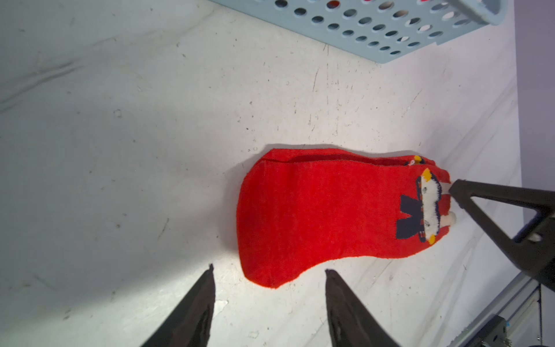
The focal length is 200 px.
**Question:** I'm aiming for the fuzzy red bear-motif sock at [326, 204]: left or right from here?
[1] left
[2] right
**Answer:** 2

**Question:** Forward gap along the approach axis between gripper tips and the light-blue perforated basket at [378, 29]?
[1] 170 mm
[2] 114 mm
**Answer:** 2

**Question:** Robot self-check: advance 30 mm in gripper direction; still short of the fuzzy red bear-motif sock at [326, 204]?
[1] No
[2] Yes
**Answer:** 2

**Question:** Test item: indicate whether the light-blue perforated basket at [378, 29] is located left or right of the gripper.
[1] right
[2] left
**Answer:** 1

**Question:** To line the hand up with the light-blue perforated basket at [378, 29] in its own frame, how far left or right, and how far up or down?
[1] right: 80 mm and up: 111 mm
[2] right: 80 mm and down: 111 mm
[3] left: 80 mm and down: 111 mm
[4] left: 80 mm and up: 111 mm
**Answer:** 1

